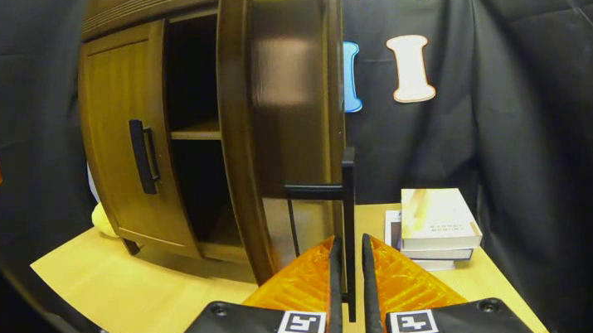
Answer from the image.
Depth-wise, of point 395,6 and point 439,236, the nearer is point 439,236.
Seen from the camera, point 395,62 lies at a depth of 6.7 inches.
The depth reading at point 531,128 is 4.4 inches.
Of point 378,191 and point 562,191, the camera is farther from point 378,191.
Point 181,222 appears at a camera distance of 3.5 inches.
